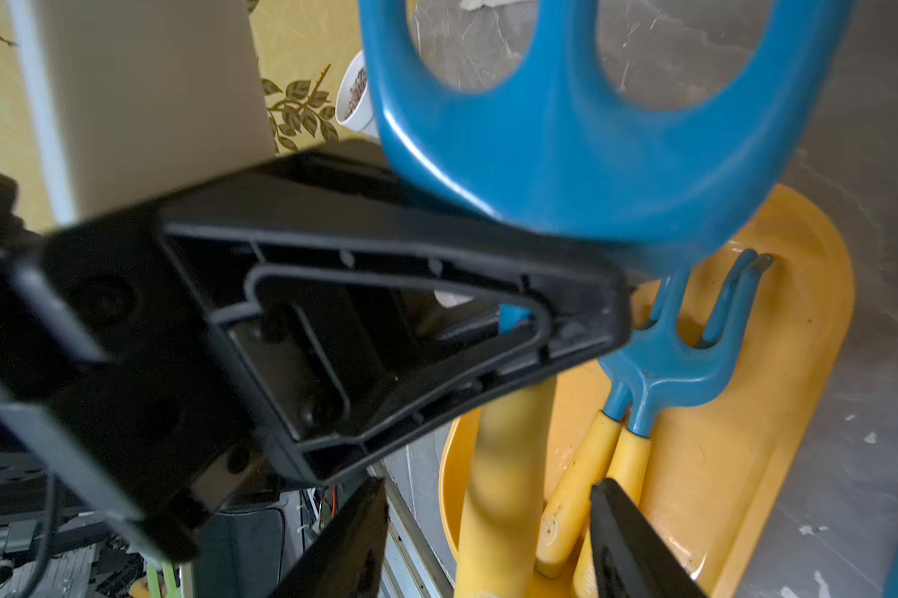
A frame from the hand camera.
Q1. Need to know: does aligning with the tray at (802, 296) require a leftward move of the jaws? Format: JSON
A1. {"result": false}

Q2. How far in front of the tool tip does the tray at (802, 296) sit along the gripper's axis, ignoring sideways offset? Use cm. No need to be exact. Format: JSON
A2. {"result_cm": 11}

